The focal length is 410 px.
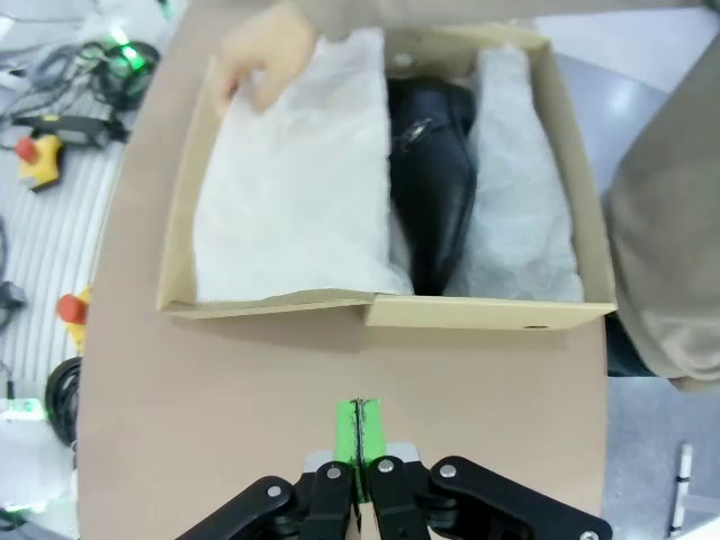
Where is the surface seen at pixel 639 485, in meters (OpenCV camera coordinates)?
(1.003, 0.703, 1.052)

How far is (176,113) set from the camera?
460 mm

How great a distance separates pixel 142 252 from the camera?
42.7 centimetres

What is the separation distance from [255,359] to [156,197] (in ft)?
0.739

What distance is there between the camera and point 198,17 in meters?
0.493

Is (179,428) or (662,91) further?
(662,91)

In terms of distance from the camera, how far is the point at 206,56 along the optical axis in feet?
1.551

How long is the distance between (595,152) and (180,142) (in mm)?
1473

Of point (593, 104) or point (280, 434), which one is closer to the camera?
point (280, 434)

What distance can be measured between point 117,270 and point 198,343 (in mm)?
139

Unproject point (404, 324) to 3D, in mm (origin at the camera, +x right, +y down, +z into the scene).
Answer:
(46, 36, 354)

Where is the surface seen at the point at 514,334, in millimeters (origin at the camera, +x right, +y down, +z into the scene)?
(155, 49, 367)

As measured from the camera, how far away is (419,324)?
1.139 feet

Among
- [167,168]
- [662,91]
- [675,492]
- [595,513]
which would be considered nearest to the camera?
[595,513]

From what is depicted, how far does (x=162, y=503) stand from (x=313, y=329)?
0.257 m

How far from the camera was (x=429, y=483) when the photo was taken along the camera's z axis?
91 millimetres

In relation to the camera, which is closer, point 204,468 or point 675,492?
point 204,468

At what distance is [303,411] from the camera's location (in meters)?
0.375

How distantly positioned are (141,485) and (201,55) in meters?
0.542

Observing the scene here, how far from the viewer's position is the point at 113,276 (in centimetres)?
42.3

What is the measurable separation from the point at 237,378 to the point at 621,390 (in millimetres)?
1291

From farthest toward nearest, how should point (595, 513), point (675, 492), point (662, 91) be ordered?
point (662, 91), point (675, 492), point (595, 513)

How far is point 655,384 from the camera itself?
3.676 feet
